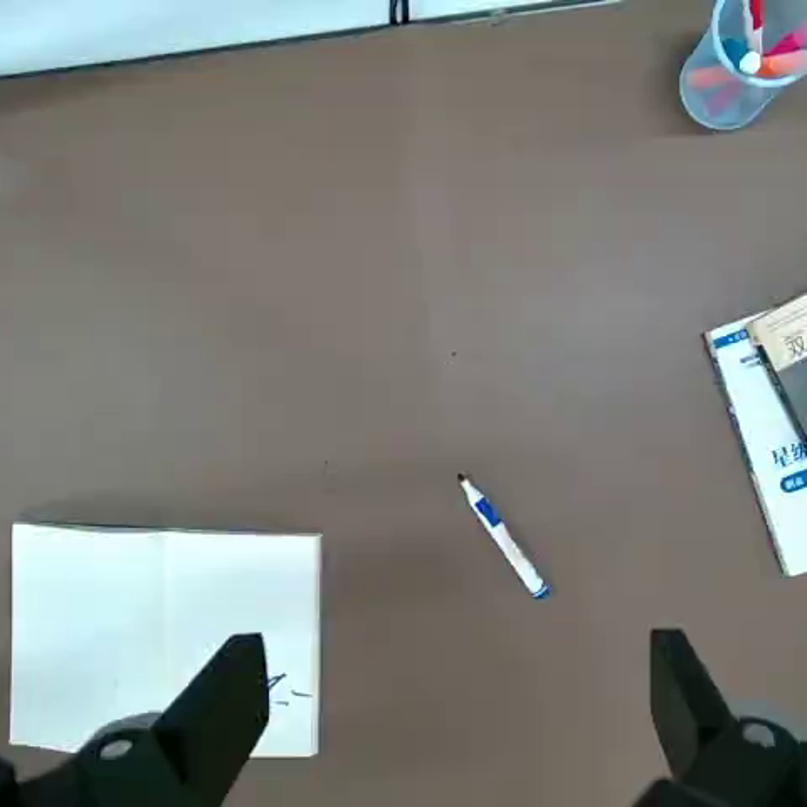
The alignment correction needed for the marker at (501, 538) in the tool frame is 0.9 cm right and 11.7 cm down.
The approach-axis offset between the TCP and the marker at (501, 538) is 43.1 cm.
